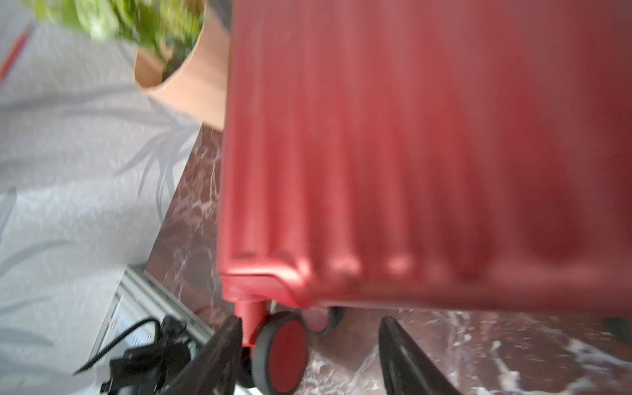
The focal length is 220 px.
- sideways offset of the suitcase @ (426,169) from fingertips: 65 mm to the right
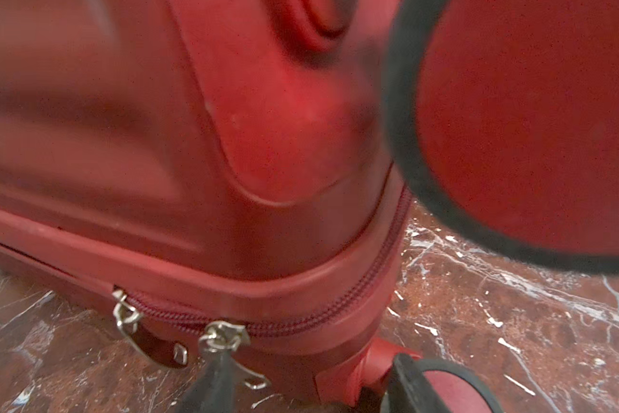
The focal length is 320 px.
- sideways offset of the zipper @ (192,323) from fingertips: 37 mm to the left
